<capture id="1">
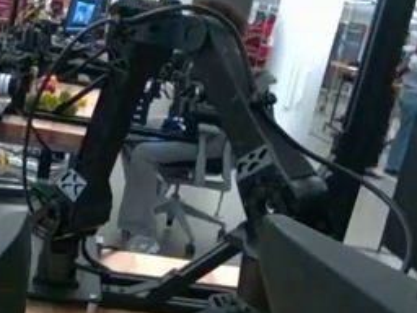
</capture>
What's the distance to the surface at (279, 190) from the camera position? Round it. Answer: About 54 cm.
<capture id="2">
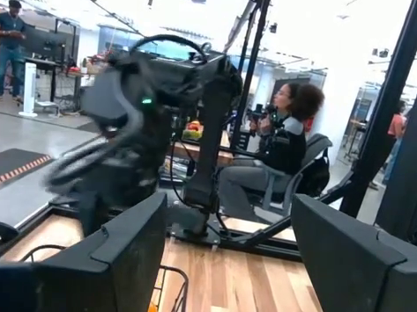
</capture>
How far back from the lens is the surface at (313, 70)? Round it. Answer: About 464 cm.
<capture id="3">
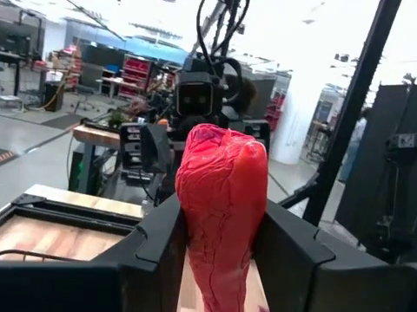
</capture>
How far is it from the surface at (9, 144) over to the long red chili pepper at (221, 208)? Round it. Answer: About 404 cm.
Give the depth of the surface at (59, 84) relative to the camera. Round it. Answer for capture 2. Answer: About 527 cm.
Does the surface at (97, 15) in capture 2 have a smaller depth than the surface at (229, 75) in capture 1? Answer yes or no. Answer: No.
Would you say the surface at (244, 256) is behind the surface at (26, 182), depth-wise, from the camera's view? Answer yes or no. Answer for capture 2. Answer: No.
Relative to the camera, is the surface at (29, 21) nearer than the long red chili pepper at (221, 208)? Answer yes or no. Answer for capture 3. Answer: No.
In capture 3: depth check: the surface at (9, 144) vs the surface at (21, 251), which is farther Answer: The surface at (9, 144).
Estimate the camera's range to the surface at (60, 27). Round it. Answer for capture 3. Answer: About 487 cm.
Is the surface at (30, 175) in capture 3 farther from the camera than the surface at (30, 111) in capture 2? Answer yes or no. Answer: No.
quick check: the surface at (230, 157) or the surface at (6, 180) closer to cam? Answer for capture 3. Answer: The surface at (230, 157).
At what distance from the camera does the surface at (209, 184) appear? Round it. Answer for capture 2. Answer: About 66 cm.
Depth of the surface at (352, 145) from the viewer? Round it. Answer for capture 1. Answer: About 73 cm.
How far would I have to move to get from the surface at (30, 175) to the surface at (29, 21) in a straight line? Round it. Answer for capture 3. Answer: About 349 cm.
